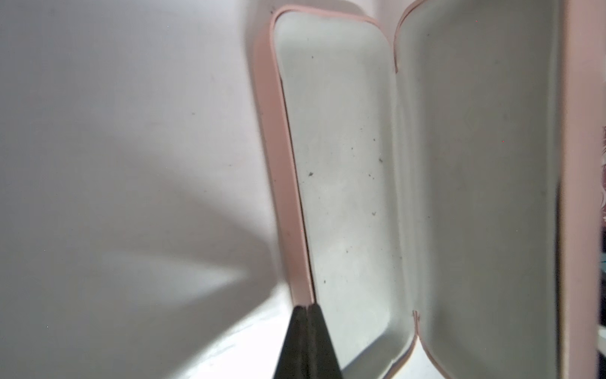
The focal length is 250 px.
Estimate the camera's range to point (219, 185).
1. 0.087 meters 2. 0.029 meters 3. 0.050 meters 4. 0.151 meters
1.
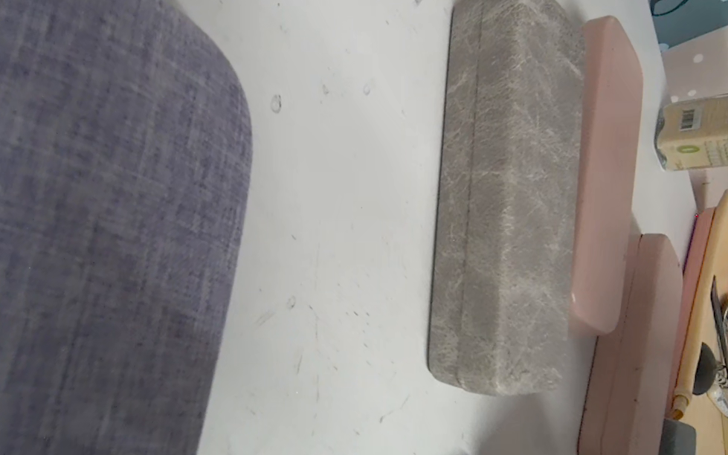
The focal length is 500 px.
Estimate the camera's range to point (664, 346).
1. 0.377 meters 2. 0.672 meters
1.
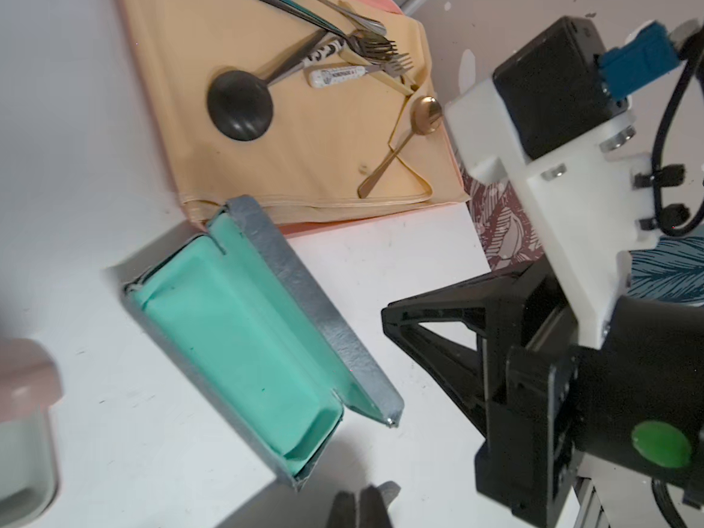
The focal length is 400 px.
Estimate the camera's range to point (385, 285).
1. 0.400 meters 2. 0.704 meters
1.
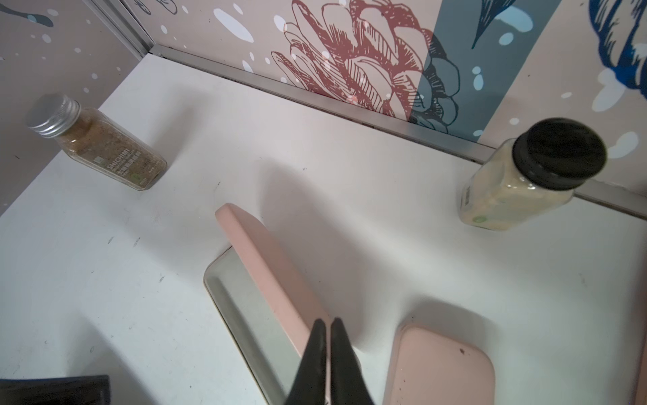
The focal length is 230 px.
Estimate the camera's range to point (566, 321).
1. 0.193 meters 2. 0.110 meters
1.
